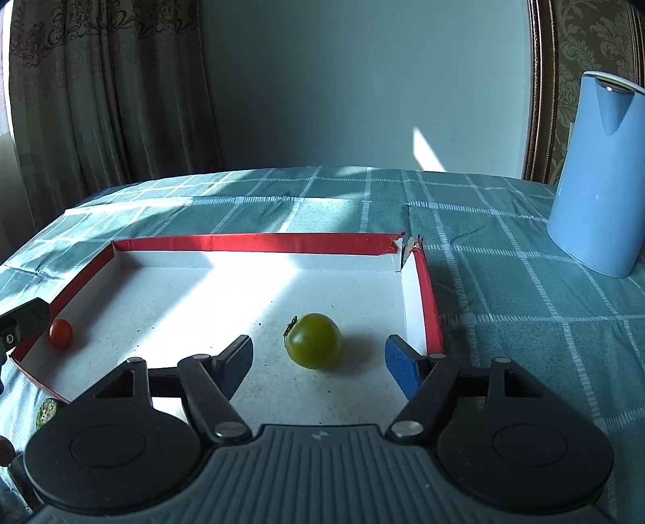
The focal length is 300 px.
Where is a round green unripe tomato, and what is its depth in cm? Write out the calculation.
Location: (313, 341)
Endpoints: (284, 342), (341, 341)
Apparent span = √((341 − 284)² + (342 − 341)²) = 57 px
Physical span ≈ 3.5 cm
Distance from the camera = focal length × physical span / apparent span = 300 × 3.5 / 57 = 18.4 cm
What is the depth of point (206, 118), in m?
1.157
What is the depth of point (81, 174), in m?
0.728
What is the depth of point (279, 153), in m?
1.151
